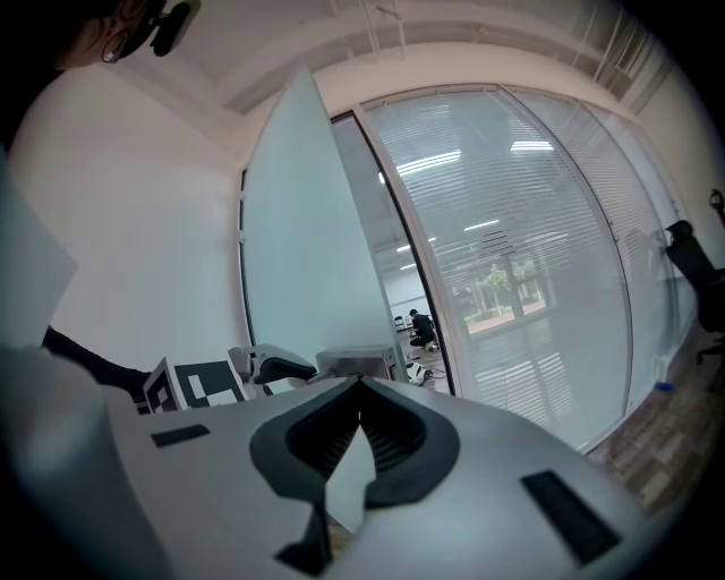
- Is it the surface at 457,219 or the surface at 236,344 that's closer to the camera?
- The surface at 457,219.
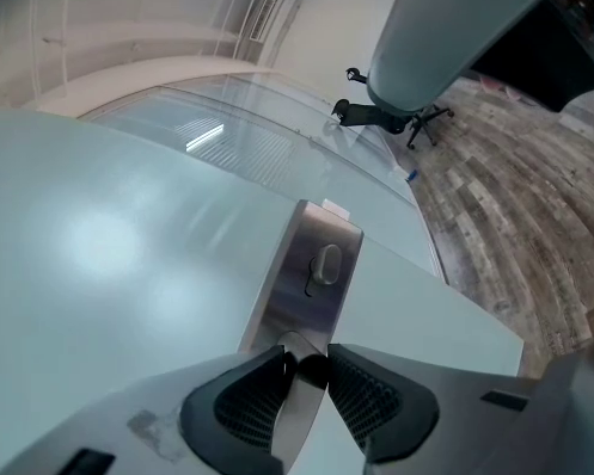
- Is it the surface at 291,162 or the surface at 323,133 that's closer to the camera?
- The surface at 291,162.
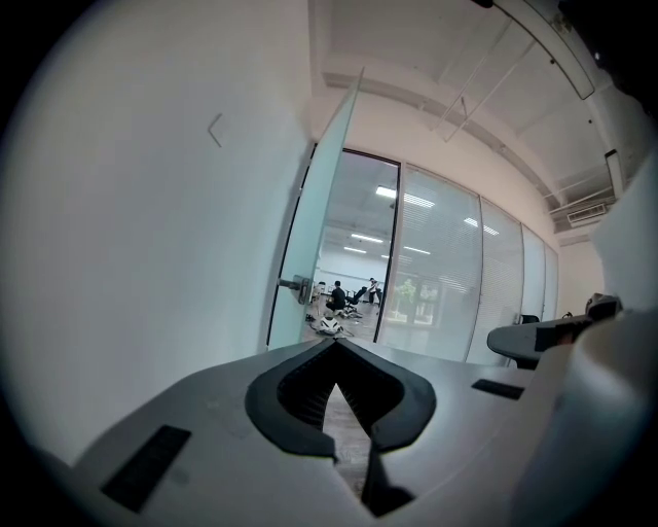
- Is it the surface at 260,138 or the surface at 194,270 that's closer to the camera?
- The surface at 194,270.
